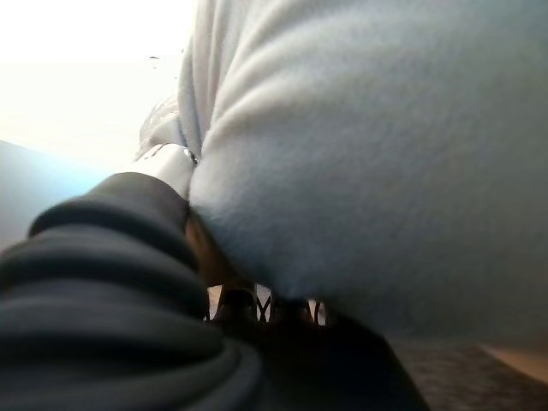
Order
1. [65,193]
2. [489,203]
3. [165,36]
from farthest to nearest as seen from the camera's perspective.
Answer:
[165,36], [65,193], [489,203]

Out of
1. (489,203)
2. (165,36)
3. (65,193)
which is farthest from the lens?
(165,36)

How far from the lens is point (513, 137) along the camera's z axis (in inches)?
1.80

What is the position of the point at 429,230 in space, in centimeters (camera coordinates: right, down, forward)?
(3.4, 0.8, 5.2)

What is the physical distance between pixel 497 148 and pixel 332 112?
0.029 m

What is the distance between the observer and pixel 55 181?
25.31 inches

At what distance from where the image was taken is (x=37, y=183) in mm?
630

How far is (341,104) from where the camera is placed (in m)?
0.055

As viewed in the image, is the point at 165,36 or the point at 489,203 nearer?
the point at 489,203

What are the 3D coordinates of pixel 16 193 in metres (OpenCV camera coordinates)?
(-0.521, 0.006, 0.605)

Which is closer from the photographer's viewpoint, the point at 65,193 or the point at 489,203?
the point at 489,203

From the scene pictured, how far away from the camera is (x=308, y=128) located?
58mm

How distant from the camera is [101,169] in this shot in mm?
698

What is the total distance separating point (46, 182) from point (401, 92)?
0.773m

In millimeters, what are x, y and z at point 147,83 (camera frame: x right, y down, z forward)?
(-571, -578, 1465)

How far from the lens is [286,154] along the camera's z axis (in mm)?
62

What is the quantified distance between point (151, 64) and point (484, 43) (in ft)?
5.608

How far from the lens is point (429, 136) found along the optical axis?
5.0 cm

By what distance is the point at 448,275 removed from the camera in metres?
0.054

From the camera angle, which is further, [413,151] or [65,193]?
[65,193]

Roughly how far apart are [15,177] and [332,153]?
2.557 ft
